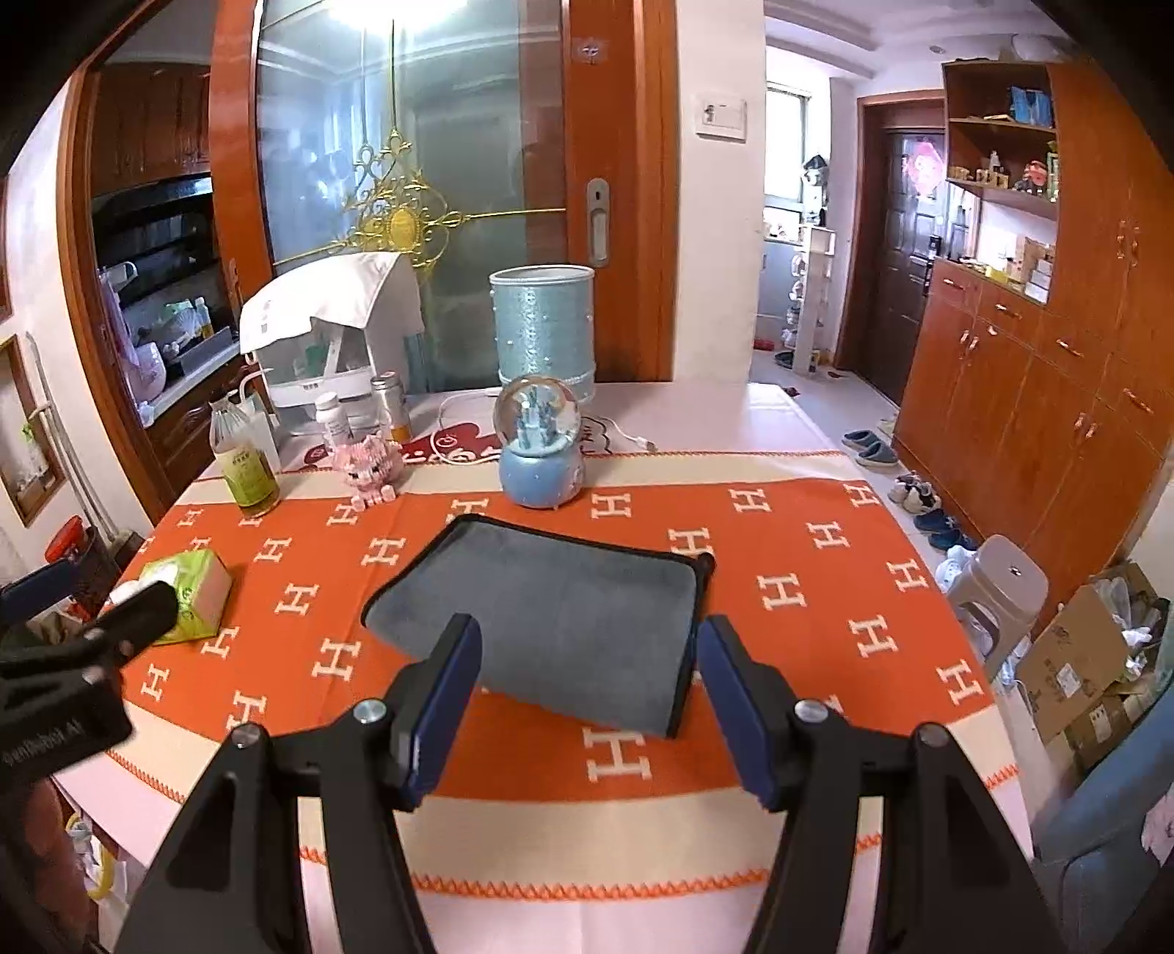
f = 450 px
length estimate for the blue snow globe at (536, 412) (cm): 15.1
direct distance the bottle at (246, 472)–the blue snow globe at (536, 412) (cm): 41.8
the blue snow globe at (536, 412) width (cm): 8.8
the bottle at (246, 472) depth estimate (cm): 48.7
